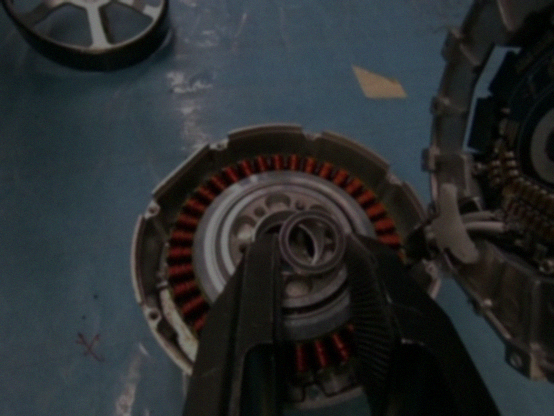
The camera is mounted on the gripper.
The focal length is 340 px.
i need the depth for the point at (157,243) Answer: ~4.2 in
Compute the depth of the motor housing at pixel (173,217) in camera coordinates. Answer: ~4.4 in
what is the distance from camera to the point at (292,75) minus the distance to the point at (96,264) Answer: ~2.4 in
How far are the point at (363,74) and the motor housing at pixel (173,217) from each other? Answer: ~5.9 in
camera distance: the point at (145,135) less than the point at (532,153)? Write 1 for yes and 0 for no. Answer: 0
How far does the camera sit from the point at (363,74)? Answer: ~7.9 in
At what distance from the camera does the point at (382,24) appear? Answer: ~9.1 in
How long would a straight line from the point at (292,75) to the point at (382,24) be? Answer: ~3.5 in
